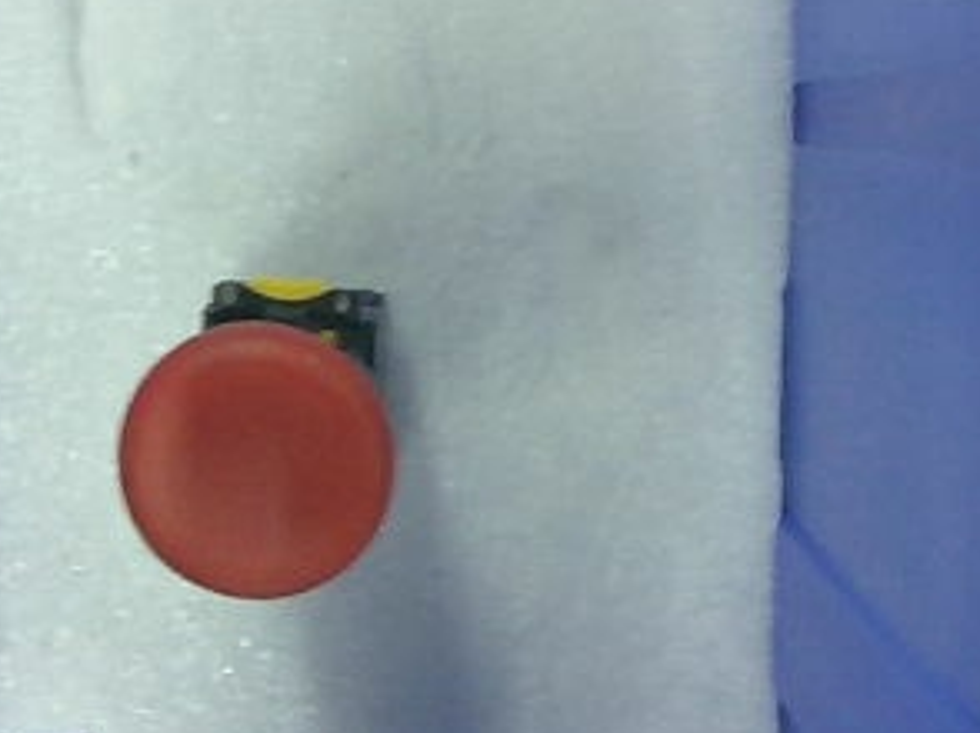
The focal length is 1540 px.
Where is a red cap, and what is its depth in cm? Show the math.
Pixel: (261, 454)
Edges: (121, 459), (391, 459)
Span in pixels = 391 - 121 = 270 px
Physical span: about 3.7 cm
Depth = focal length * physical span / span in pixels = 1540 * 3.7 / 270 = 21.1 cm
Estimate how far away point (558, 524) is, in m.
0.282
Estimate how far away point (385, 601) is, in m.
0.283
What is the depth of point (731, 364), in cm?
28.0
